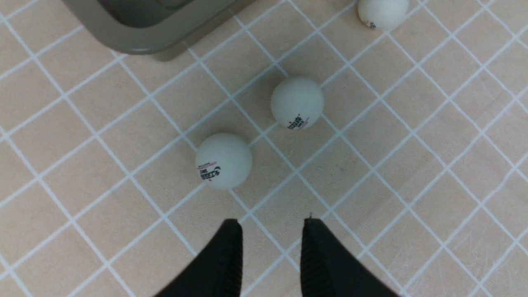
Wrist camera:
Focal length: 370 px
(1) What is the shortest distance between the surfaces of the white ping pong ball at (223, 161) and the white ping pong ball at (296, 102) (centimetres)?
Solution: 3.0
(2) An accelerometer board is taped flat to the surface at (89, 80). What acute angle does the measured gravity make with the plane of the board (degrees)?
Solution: 90
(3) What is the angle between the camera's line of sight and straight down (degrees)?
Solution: 16
